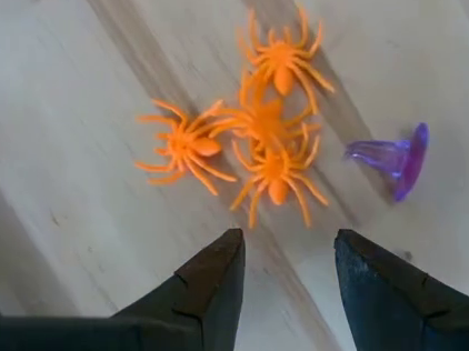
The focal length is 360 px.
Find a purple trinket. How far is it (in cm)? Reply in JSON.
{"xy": [395, 161], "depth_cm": 11.4}
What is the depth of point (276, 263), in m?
0.12
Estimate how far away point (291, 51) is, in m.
0.11
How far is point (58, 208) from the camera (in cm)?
12.0
